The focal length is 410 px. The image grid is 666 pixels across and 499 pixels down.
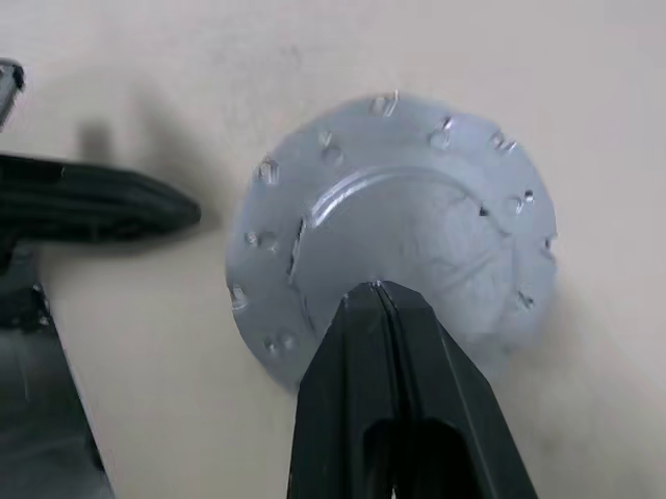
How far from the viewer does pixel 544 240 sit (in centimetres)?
11.0

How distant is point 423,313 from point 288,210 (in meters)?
0.044

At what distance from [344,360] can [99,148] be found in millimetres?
197

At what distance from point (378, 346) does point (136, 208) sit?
0.440ft

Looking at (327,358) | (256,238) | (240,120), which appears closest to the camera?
(327,358)

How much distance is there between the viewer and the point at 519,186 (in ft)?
0.353

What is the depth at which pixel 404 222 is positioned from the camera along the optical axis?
103 mm

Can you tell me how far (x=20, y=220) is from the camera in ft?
0.507

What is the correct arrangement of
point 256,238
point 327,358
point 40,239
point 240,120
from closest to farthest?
point 327,358 → point 256,238 → point 40,239 → point 240,120

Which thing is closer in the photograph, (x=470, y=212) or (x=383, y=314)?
(x=383, y=314)

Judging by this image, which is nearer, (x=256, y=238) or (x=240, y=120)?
(x=256, y=238)

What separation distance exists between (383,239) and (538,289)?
0.148ft

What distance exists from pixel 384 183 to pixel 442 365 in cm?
5.2

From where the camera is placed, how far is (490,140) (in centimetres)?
10.6

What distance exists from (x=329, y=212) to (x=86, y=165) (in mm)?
116

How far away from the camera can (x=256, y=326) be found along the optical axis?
10.4 centimetres

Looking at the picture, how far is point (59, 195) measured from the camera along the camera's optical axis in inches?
6.11

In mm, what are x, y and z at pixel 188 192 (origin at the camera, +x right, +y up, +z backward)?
(-67, 27, -197)

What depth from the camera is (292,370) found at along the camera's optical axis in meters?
0.105

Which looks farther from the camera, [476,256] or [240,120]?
[240,120]

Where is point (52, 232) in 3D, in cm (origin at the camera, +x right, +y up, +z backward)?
(-11.0, 0.7, -16.1)

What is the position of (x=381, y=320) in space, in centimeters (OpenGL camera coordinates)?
(0.9, -1.3, -7.2)

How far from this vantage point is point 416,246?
10.4cm
